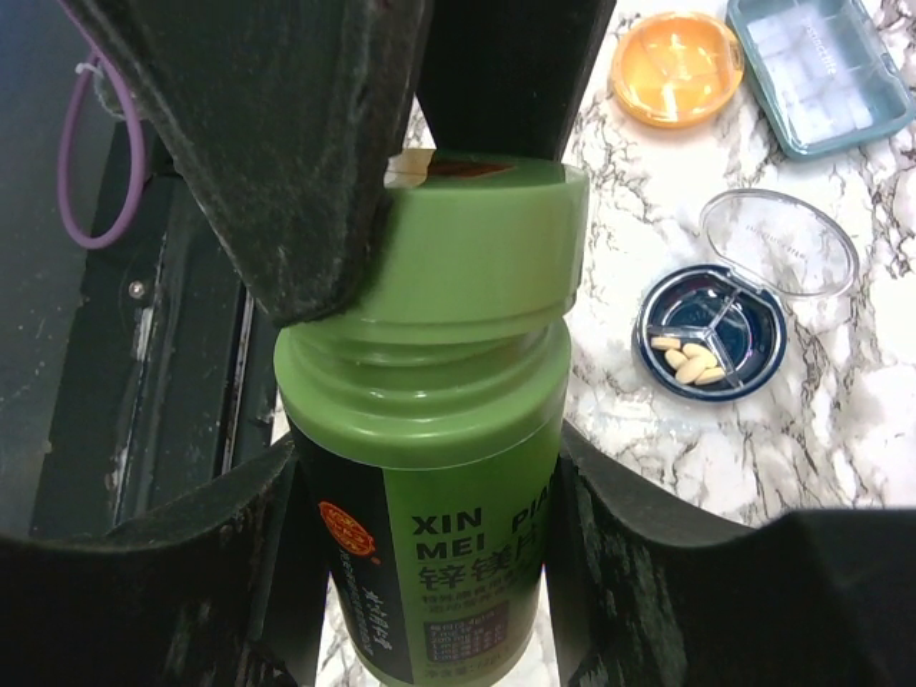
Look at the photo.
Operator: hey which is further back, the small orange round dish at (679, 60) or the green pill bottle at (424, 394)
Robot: The small orange round dish.
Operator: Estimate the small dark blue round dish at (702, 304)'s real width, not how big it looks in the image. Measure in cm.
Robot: 7 cm.
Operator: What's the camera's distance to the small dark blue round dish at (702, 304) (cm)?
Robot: 30 cm.
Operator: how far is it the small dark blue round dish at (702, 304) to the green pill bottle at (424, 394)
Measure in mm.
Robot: 268 mm.
